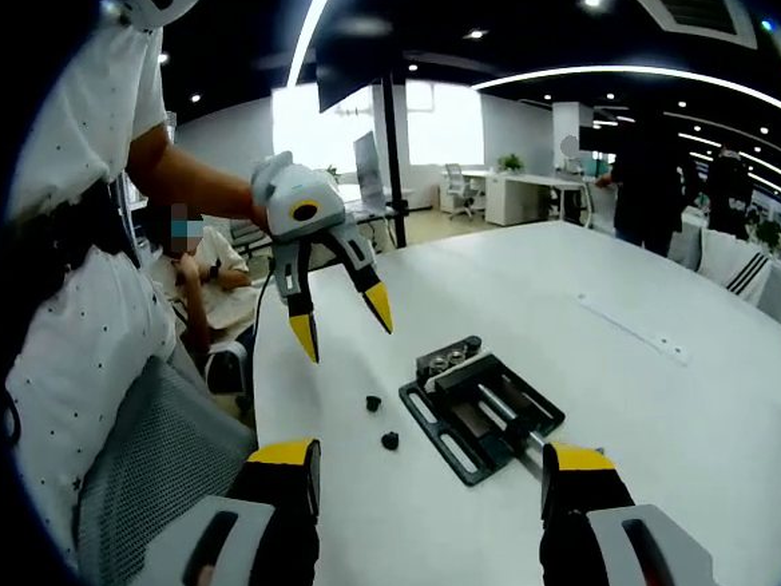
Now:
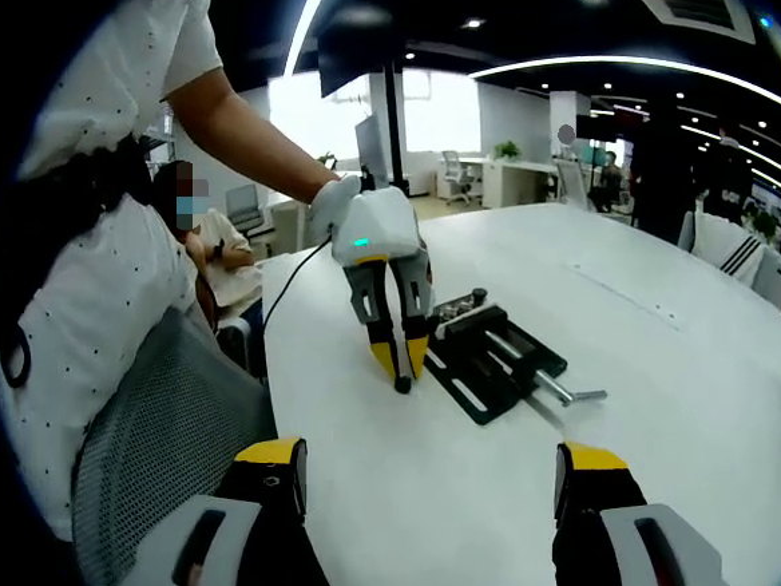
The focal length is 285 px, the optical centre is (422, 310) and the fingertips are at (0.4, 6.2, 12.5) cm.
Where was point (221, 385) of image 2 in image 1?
[208, 436]
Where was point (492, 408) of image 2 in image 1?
[483, 469]
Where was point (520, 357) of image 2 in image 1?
[514, 417]
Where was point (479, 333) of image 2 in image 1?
[471, 388]
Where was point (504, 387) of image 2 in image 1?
[496, 448]
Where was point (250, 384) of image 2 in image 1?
[237, 432]
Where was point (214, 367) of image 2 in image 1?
[199, 416]
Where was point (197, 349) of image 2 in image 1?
[180, 399]
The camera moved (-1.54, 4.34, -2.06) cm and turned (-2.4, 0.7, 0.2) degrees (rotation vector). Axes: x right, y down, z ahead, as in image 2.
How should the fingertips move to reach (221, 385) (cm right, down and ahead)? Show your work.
Match in image 1: (208, 436)
Lens distortion: too large to triangulate
Depth by eye ≈ 23.9 cm
Right of the camera ≈ -21.3 cm
Down from the camera ≈ 8.0 cm
Offset = (right, down, depth) - fingertips = (-21.3, 8.0, 23.9) - (0.4, 6.2, 12.5) = (-21.7, 1.8, 11.4) cm
If I closed now, would that point be between the fingertips? no
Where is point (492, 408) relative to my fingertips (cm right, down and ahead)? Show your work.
Match in image 1: (483, 469)
Lens distortion: too large to triangulate
Depth by eye ≈ 26.4 cm
Right of the camera ≈ 7.0 cm
Down from the camera ≈ 9.7 cm
Offset = (right, down, depth) - fingertips = (7.0, 9.7, 26.4) - (0.4, 6.2, 12.5) = (6.6, 3.5, 13.9) cm
If I closed now, would that point be between the fingertips? no
